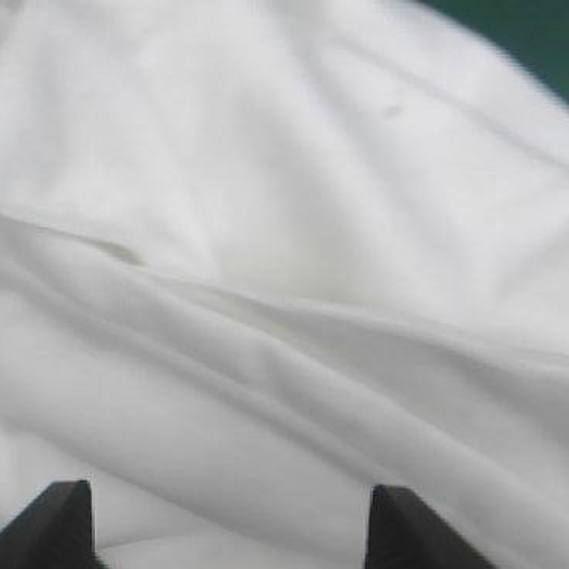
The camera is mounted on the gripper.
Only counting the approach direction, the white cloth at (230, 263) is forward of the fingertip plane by 10.9 centimetres.
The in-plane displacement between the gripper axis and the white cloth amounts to 0.1 centimetres right and 1.5 centimetres up.
